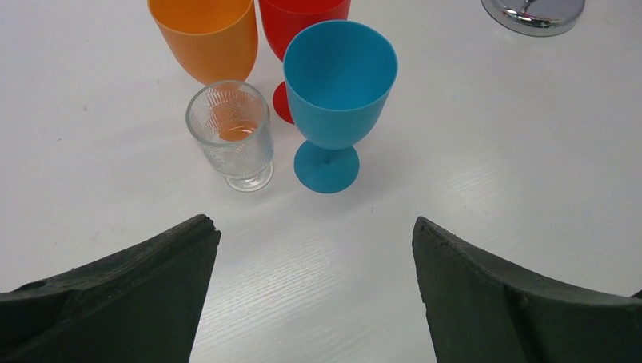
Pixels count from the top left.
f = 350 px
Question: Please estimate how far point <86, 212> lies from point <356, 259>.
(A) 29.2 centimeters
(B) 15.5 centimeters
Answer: A

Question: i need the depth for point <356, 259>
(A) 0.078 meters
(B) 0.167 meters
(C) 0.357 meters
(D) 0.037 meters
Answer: C

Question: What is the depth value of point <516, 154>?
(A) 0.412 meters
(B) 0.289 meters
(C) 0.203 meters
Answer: A

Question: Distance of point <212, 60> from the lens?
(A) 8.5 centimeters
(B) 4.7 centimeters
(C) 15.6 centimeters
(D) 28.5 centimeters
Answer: D

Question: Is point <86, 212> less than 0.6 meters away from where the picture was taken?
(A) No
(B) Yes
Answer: B

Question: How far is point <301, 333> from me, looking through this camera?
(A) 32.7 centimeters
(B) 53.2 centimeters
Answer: A

